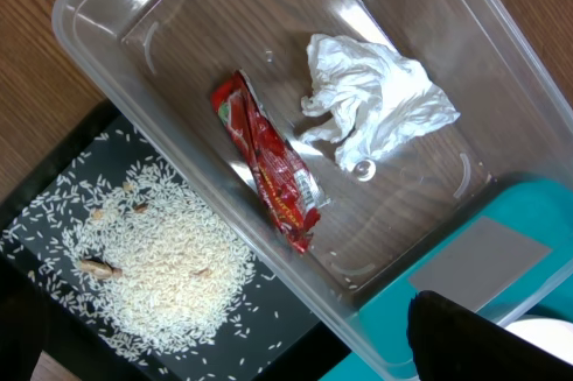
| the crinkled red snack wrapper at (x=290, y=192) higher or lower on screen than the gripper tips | higher |
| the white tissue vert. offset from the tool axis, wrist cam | up by 0.009 metres |
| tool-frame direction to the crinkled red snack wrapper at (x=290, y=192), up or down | down |
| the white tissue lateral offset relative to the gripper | right by 0.098 metres |
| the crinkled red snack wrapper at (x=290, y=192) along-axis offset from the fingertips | 0.183 metres |
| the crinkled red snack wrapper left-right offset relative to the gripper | right by 0.045 metres |
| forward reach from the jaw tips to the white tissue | 0.173 metres |
